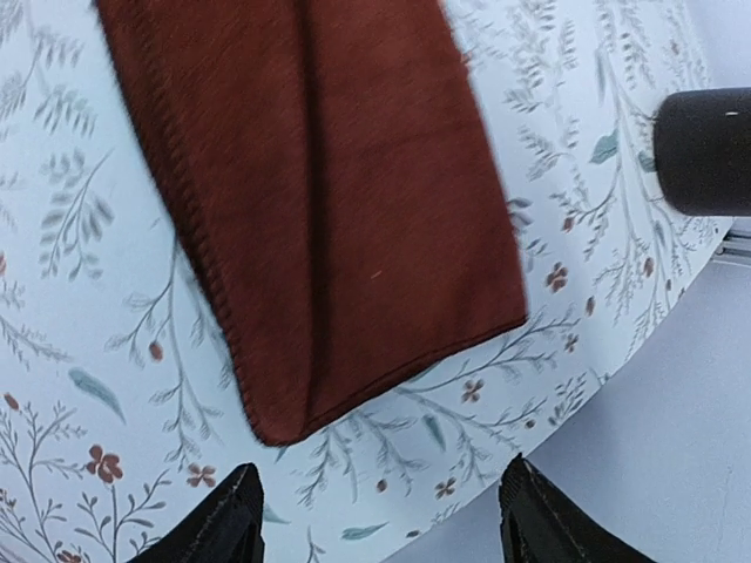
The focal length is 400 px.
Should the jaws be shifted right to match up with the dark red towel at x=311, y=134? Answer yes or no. No
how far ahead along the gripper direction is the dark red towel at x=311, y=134 0.091 m
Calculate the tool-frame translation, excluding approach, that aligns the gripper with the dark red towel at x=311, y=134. Left 0.026 m; up 0.076 m
